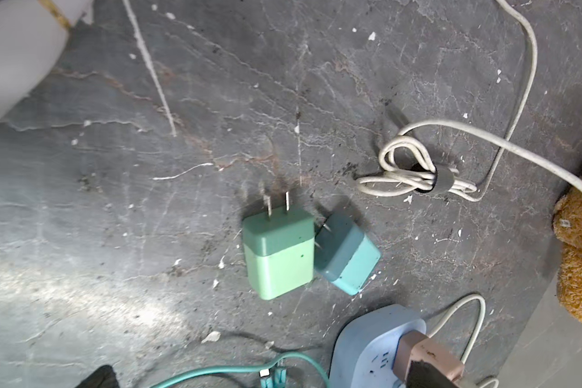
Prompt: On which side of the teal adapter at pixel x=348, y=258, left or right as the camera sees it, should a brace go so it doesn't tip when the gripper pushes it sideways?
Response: Right

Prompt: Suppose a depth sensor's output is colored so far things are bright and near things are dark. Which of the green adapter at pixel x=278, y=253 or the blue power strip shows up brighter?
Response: The blue power strip

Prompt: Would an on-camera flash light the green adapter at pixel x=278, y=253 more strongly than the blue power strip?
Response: Yes

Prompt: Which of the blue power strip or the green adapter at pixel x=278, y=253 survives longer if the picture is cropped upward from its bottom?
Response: The green adapter

